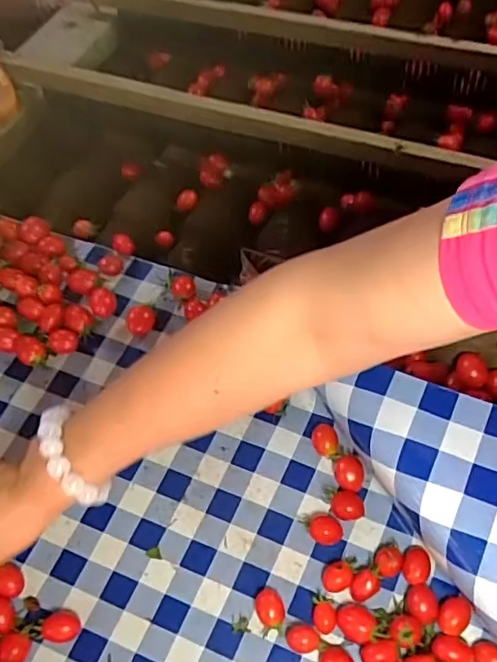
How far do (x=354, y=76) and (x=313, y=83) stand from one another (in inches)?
2.48

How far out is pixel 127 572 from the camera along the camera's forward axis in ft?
1.533

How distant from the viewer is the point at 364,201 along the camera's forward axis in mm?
709

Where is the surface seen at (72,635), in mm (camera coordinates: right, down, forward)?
(-137, 242, 434)

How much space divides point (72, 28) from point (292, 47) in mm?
342

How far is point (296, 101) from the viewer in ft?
3.062

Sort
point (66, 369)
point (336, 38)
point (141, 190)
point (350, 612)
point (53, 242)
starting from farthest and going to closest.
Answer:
point (336, 38)
point (141, 190)
point (53, 242)
point (66, 369)
point (350, 612)

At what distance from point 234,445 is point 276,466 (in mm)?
44

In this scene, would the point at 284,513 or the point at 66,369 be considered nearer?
the point at 284,513

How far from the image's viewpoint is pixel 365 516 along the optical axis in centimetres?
46.2

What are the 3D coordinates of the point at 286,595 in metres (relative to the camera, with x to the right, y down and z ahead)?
(0.031, 0.218, 0.437)

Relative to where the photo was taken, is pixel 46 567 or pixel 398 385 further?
pixel 46 567

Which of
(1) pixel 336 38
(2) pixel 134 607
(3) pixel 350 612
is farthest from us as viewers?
(1) pixel 336 38

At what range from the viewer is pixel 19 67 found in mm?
846

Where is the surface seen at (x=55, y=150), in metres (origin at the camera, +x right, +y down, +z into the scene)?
(-0.251, -0.228, 0.870)

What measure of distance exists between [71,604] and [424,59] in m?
0.749

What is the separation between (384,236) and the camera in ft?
1.082

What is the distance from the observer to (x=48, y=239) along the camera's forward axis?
0.668 m

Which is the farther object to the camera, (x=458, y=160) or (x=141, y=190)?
(x=141, y=190)

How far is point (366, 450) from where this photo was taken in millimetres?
417

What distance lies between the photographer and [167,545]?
475 mm

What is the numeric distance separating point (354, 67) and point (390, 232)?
58.3 centimetres

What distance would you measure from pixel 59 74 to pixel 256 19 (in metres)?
0.266
